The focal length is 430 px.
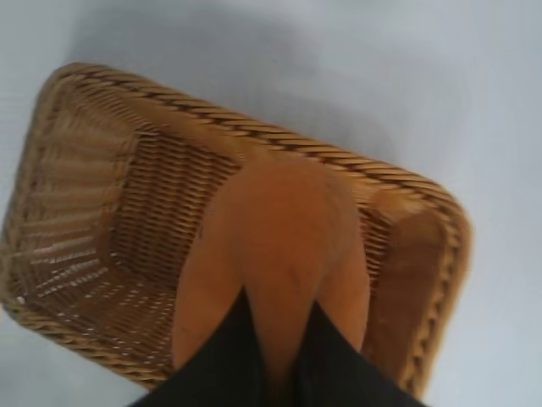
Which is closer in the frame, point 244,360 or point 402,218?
point 244,360

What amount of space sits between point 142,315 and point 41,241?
3.49 inches

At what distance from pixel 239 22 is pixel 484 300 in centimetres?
28.0

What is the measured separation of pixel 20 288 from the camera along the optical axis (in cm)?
29.9

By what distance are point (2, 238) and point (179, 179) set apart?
12.6 centimetres

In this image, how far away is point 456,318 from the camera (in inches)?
12.61

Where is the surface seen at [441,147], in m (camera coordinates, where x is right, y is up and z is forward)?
(0.123, 0.035, 0.321)

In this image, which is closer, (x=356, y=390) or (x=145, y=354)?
(x=356, y=390)

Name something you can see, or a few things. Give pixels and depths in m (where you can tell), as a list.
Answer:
- orange [284, 246]
- basket [77, 213]: 0.330 m

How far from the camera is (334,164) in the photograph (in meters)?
0.248

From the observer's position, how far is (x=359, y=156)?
9.66 inches

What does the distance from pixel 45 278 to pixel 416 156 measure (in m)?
0.284

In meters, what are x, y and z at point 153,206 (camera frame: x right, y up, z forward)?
(-0.097, -0.010, 0.352)

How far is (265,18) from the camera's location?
13.43 inches

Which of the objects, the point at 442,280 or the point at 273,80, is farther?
the point at 273,80

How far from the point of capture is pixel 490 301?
0.317 m

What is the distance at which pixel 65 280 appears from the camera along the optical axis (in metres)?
0.326

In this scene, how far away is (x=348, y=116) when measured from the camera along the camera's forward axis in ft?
1.087
